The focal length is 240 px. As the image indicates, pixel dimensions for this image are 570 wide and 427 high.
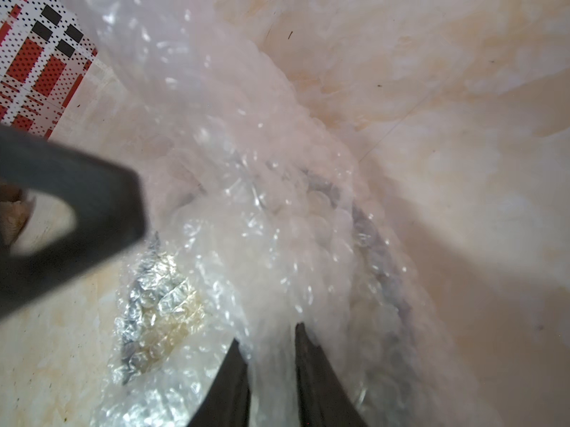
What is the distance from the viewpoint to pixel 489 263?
96 mm

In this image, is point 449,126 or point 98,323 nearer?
point 449,126

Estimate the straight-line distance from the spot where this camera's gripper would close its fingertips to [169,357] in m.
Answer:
0.085

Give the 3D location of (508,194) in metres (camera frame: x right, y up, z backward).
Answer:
(0.087, 0.007, -0.100)

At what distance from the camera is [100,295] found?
19.7 cm

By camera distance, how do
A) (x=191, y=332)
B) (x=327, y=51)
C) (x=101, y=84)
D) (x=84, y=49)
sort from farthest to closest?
(x=84, y=49)
(x=101, y=84)
(x=327, y=51)
(x=191, y=332)

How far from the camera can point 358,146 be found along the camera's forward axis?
0.133 meters

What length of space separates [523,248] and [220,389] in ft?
0.372

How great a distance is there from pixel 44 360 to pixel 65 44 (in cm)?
49.9

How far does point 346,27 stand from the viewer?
0.542 feet

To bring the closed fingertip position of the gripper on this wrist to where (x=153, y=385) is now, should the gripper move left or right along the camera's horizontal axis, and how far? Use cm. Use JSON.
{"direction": "left", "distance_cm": 7.4}

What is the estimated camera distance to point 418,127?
4.84 inches

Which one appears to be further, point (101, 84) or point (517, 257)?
point (101, 84)

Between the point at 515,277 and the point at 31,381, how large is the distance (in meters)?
0.355

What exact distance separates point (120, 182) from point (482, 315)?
0.124 m

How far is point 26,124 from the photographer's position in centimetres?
40.6

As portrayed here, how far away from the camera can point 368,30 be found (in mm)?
156

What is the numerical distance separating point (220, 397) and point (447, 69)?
16.4 centimetres

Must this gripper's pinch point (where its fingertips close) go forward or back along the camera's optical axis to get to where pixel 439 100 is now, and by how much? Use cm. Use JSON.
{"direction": "forward", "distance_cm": 2.7}

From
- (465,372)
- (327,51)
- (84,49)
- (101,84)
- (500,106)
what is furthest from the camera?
(84,49)

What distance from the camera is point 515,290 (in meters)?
0.091

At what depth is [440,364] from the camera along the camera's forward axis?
93 mm

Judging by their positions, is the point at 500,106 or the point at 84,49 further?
the point at 84,49

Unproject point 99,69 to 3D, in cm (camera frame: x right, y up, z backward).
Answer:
(-34.1, 24.5, -41.2)

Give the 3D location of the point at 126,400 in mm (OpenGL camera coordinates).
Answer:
(-101, -111, -147)

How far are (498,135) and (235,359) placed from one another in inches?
5.29

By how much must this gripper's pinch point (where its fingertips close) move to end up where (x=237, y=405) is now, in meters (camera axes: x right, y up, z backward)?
(-0.008, -0.001, 0.029)
